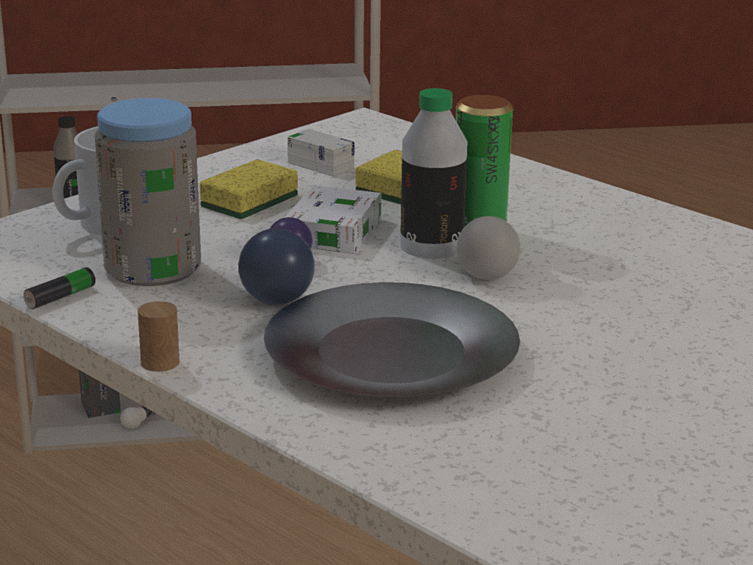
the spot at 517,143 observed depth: 4.50m.
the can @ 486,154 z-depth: 1.40m.
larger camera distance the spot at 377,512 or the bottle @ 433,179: The bottle @ 433,179.
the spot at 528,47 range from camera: 4.49m.
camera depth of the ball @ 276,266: 1.27m.
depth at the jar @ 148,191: 1.30m.
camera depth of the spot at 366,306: 1.29m.
